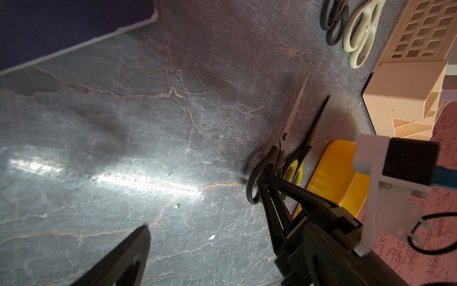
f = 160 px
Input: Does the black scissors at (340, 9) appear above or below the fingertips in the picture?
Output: above
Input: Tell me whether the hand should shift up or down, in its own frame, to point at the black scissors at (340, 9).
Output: up
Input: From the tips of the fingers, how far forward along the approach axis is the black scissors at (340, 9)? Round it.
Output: ~21 centimeters
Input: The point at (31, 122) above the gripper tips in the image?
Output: yes
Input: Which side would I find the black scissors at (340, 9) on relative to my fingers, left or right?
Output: right
